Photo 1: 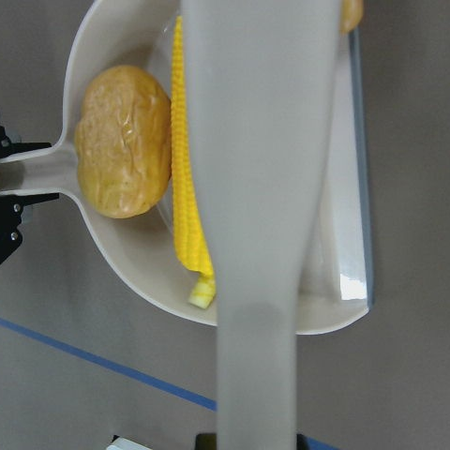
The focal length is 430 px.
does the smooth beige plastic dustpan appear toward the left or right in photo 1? left
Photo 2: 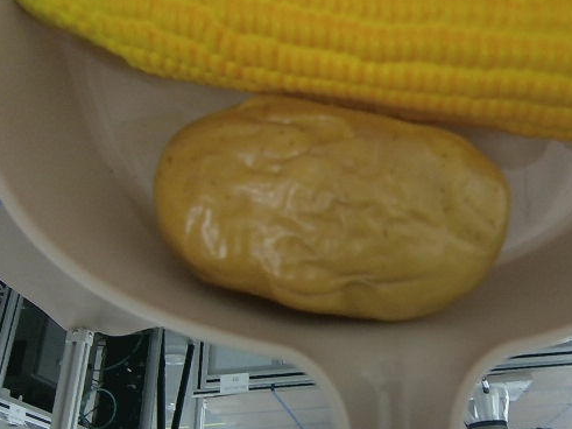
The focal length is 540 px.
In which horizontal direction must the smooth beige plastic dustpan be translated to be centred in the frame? left
